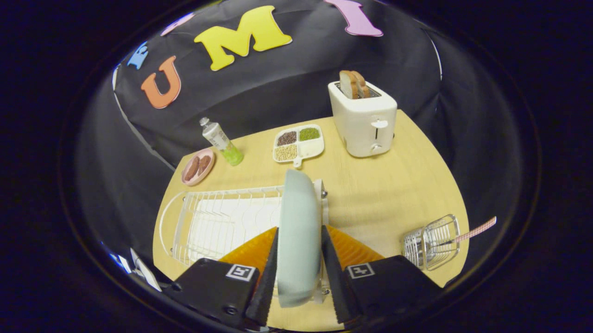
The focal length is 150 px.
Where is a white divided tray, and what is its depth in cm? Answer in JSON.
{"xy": [299, 143], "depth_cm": 49.5}
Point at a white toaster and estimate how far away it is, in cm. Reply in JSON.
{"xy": [363, 120], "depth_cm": 28.8}
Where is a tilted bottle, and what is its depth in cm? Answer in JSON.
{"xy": [221, 141], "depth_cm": 41.7}
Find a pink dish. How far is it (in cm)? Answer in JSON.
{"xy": [198, 167], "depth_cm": 56.8}
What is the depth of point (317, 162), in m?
0.436
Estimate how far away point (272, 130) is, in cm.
63.5
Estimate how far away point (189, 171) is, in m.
0.554
